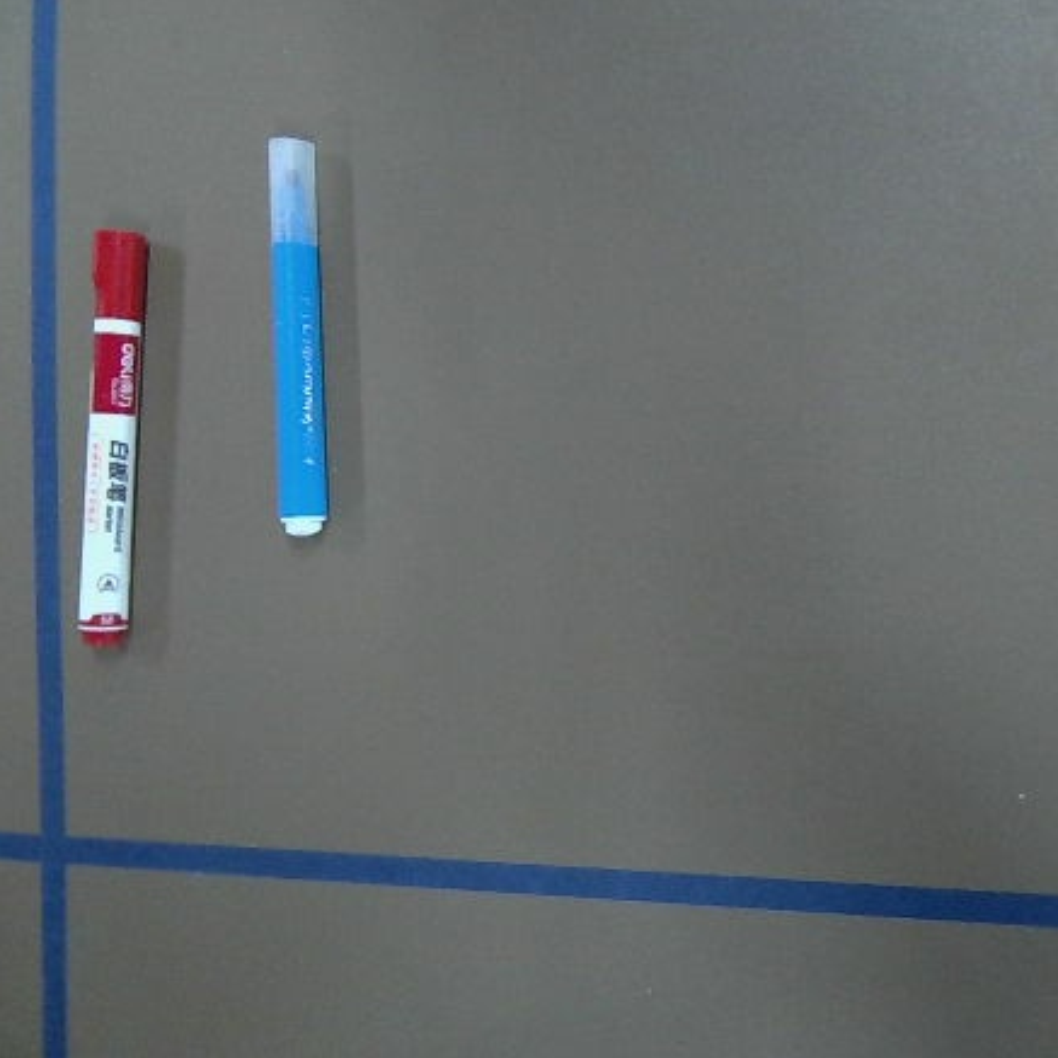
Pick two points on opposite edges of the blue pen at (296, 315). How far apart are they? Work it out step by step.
True size ≈ 13.4 cm
Edge pixels: (291, 138), (304, 535)
Size in pixels = √((304 − 291)² + (535 − 138)²) = 397 px
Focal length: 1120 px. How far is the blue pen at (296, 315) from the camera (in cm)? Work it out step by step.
Distance from the camera = focal length × true size / size in pixels = 1120 × 13.4 / 397 = 37.8 cm
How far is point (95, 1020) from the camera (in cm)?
39.7
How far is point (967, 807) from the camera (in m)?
0.343
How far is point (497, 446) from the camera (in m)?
0.373
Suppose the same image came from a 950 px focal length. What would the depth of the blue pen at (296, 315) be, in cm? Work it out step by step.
Distance from the camera = focal length × true size / size in pixels = 950 × 13.4 / 397 = 32.1 cm
